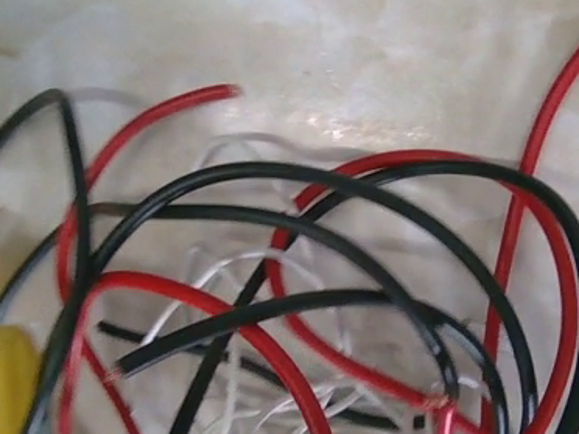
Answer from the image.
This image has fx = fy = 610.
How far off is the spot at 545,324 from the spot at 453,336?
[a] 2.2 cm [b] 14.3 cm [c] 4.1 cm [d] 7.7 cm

a

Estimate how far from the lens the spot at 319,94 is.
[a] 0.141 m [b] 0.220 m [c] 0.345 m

a

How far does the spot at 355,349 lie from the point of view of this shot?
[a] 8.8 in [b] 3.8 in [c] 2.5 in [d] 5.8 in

d

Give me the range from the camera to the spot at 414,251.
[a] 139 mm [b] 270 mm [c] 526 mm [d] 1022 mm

a

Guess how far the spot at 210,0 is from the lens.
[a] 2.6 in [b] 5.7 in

b

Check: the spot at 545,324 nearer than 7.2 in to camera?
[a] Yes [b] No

a

